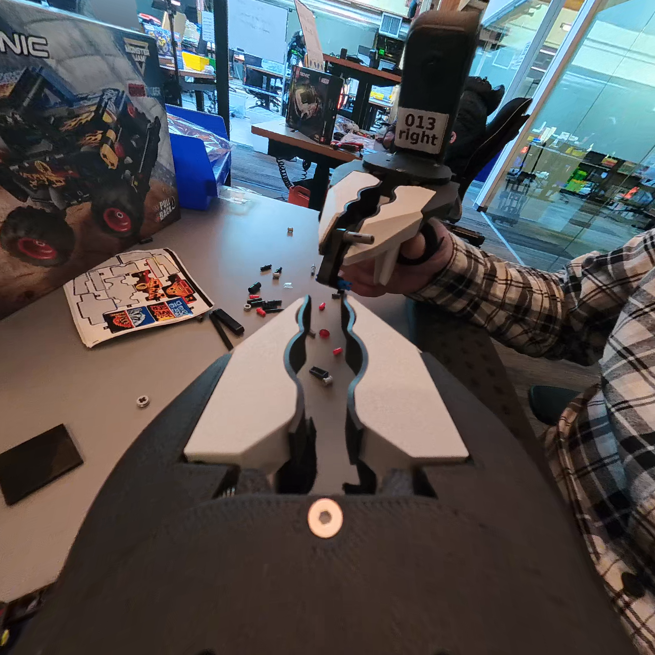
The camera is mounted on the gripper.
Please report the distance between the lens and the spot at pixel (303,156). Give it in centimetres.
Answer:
Depth: 145.5 centimetres.
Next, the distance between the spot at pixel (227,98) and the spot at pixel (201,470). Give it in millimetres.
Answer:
Around 1539 millimetres, point to point.
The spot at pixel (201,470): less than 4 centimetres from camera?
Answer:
No
